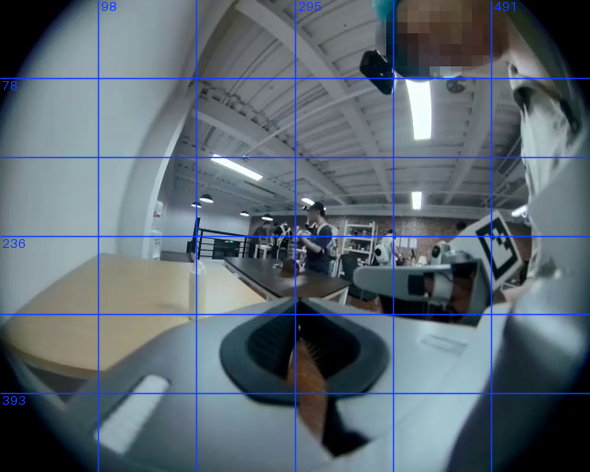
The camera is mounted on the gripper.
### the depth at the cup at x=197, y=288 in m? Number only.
0.38

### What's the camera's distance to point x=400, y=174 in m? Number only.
2.74

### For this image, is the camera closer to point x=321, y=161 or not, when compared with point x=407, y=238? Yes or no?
Yes

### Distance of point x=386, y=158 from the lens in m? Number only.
2.35

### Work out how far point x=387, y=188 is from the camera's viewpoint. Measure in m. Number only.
3.09

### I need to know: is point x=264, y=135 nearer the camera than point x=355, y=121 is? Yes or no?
No

